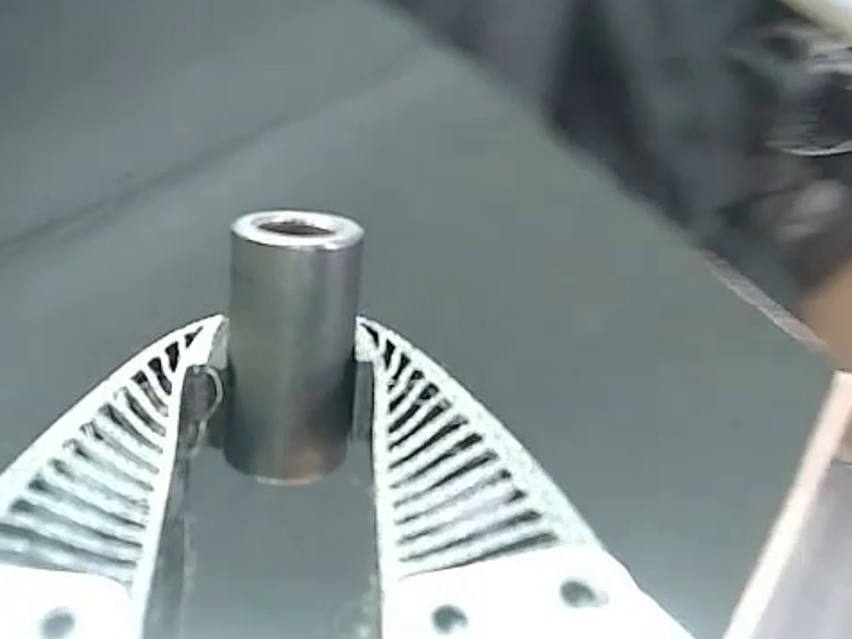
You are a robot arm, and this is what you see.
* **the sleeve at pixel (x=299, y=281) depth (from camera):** 11.7 centimetres
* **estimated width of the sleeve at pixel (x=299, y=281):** 1.9 centimetres
